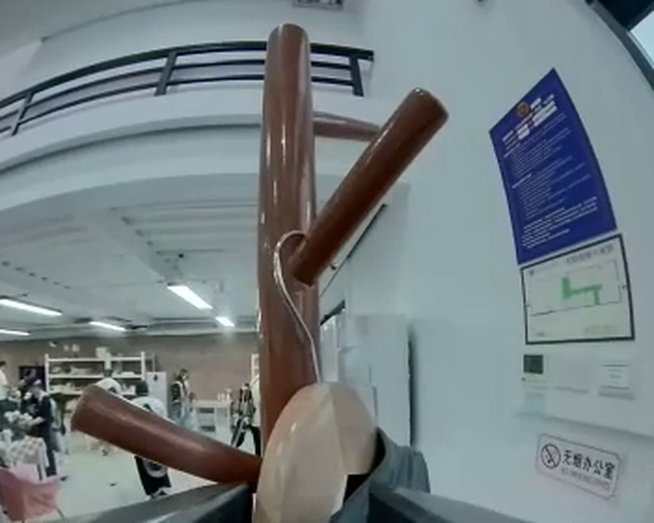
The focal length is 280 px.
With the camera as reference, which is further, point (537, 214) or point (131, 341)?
point (131, 341)

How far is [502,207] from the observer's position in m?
0.798

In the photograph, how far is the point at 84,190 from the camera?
49.96 inches

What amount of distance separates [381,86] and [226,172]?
112.9 centimetres

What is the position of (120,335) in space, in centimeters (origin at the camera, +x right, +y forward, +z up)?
(-339.2, 380.4, -105.3)

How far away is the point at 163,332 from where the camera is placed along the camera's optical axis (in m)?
3.916

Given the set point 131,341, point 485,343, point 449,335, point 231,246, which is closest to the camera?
point 485,343

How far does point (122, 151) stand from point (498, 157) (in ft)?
5.619

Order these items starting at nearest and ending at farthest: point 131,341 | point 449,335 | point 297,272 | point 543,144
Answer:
point 297,272, point 543,144, point 449,335, point 131,341

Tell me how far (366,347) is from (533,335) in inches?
29.25

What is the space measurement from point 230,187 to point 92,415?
1523mm

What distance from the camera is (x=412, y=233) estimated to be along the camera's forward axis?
1411 mm

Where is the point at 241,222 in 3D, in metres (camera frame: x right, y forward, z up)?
(-0.663, 2.184, 0.321)

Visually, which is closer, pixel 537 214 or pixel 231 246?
pixel 537 214

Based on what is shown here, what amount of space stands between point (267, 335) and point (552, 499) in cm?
85.2

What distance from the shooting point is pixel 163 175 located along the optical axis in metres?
1.315

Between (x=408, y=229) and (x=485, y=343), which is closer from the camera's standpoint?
(x=485, y=343)

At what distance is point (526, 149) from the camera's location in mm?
703

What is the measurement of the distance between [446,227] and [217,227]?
1.745 metres

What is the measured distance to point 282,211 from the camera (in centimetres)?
15.7

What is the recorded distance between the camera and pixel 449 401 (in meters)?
0.941

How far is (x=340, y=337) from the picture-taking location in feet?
4.061

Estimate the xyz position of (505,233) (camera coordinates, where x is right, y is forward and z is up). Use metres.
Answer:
(0.525, 0.777, 0.103)
